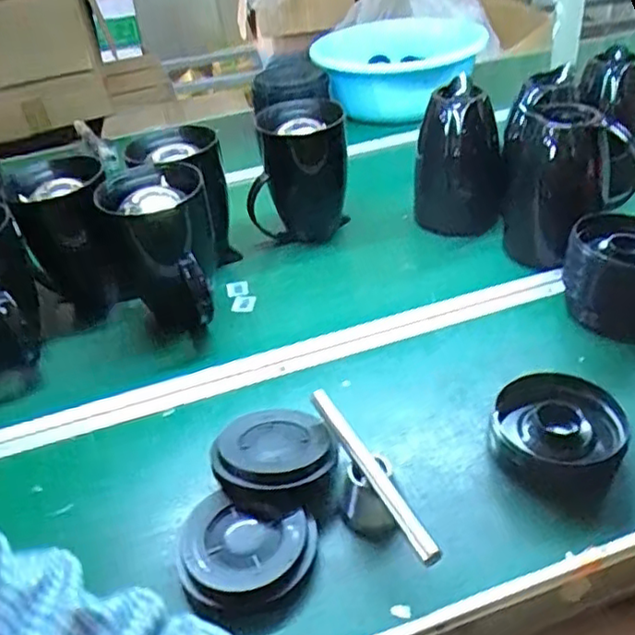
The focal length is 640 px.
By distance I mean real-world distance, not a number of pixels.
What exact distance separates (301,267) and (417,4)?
66.94 inches

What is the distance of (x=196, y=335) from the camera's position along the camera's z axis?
0.83 metres

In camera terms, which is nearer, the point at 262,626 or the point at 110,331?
the point at 262,626

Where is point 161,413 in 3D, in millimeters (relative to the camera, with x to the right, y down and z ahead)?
(-176, 108, 727)

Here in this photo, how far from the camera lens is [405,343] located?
0.80 metres

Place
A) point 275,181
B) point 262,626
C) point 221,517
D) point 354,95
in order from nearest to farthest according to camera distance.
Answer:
point 262,626, point 221,517, point 275,181, point 354,95

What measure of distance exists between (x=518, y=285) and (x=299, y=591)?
51.2 centimetres

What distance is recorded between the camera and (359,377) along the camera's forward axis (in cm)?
75.9

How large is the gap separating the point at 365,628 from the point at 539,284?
52.5 centimetres

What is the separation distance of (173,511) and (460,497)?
0.903 ft

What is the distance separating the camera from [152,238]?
0.83 metres

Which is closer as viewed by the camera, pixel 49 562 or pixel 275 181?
pixel 49 562

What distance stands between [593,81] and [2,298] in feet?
2.88

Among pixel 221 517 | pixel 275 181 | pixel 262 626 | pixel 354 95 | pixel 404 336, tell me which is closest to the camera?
pixel 262 626

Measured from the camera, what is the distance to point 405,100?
1413mm

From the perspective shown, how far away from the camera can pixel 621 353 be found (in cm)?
77.3

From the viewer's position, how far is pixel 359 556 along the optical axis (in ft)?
1.86

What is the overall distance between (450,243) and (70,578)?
77.4 centimetres

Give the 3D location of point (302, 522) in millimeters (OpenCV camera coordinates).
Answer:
(-14, 183, 572)

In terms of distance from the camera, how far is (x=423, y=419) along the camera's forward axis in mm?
696

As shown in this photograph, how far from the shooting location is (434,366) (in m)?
0.76

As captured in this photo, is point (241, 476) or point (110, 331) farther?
point (110, 331)

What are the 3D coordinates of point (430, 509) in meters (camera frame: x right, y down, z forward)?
(0.105, 0.179, 0.597)
